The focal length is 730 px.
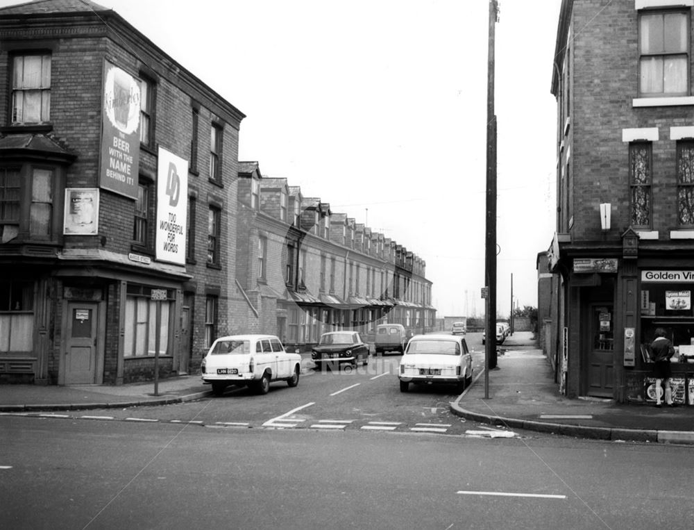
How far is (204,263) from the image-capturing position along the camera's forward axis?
27.2 meters

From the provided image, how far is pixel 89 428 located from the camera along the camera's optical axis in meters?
13.0

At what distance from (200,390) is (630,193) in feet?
40.4

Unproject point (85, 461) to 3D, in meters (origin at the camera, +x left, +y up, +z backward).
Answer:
(3.35, -2.52, -9.40)

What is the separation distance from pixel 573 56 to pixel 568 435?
929 centimetres

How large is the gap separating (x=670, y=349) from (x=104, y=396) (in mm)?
13282

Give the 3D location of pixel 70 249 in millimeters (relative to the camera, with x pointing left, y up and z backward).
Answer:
(7607, 439, -20156)

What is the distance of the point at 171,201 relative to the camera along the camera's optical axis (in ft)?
80.3

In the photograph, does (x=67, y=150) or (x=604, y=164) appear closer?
(x=604, y=164)

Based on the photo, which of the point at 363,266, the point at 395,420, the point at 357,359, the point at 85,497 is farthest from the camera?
the point at 363,266

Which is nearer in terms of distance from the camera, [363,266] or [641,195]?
[641,195]

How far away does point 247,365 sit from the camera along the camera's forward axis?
1948cm

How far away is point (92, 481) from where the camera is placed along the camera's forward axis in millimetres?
8148

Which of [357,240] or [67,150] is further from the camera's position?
[357,240]

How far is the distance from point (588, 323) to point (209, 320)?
50.4 feet

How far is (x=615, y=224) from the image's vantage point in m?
17.1

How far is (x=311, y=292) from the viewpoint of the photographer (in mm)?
42156

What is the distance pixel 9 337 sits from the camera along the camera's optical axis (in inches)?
794

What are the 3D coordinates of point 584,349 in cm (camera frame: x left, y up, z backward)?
(-581, -205, -1791)

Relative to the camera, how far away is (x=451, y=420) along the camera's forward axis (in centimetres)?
1513

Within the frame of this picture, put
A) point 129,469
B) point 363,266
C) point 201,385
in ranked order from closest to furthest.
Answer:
point 129,469
point 201,385
point 363,266

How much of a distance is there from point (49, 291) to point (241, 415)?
754cm

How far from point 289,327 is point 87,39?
20907mm
